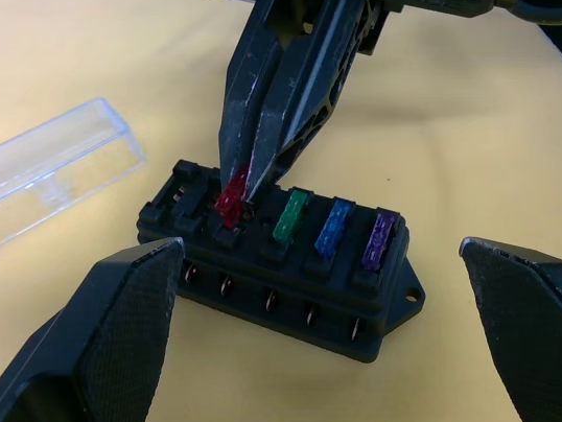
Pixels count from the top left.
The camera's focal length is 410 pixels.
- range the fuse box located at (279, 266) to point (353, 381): 1.7 in
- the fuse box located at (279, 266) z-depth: 5.0 in
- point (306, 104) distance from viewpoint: 4.7 in
